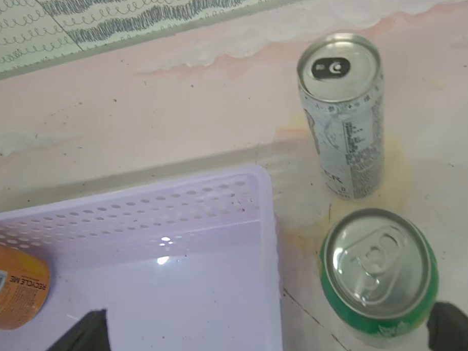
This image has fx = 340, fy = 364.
Operator: Suppose the picture is drawn on a screen starting at its top row. Which shows up first, the silver-white can at pixel x=340, y=74 or the bright green can at pixel x=378, y=256?
1. the silver-white can 2. the bright green can
Robot: 1.
Operator: A card covers exactly one half of the image, right or left. Which half must it be if the bright green can at pixel x=378, y=256 is showing?
1. left 2. right
Robot: 1.
Operator: Sharing only one half of the picture, left or right, which half would mostly leave out the silver-white can at pixel x=340, y=74?
1. right 2. left
Robot: 2.
Operator: Pushing it away from the image centre, which direction does the bright green can at pixel x=378, y=256 go: left or right?
1. right 2. left
Robot: 1.
